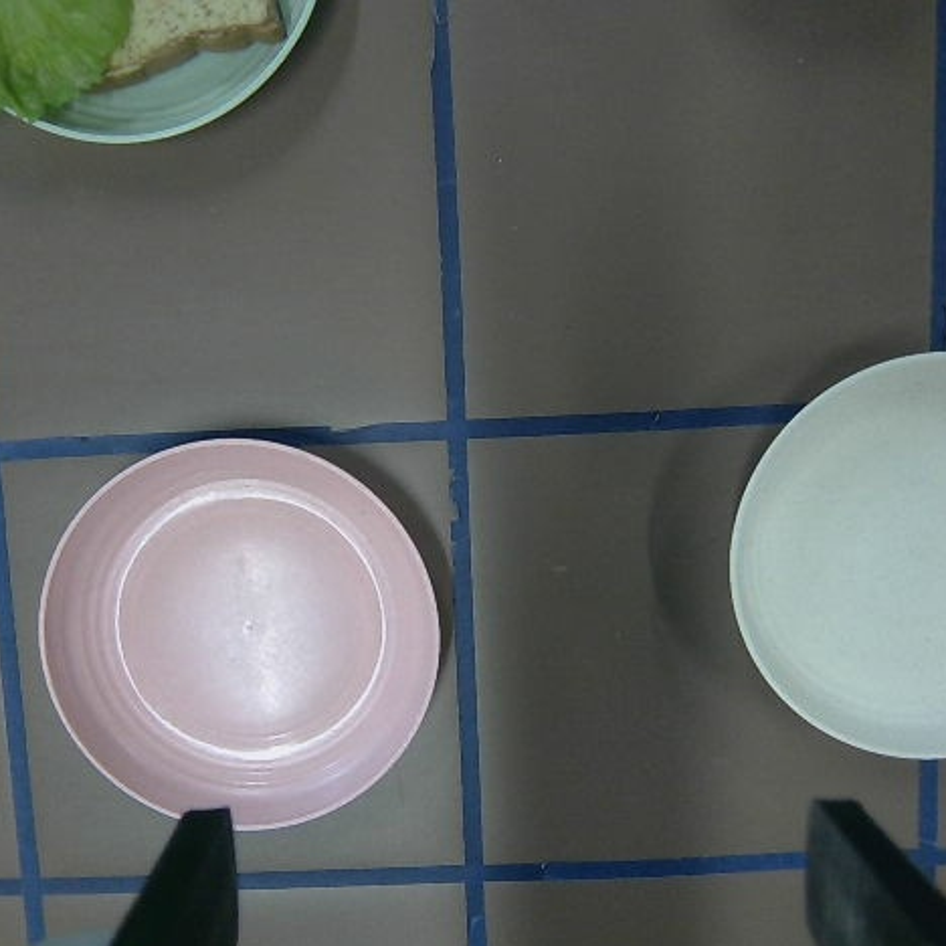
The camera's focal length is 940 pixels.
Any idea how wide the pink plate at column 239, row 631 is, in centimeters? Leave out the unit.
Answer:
20.4
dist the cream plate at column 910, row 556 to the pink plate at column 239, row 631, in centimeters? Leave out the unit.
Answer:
34.8
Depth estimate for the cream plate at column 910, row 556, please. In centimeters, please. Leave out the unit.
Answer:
47.6
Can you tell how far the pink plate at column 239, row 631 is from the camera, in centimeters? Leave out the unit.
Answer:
49.6
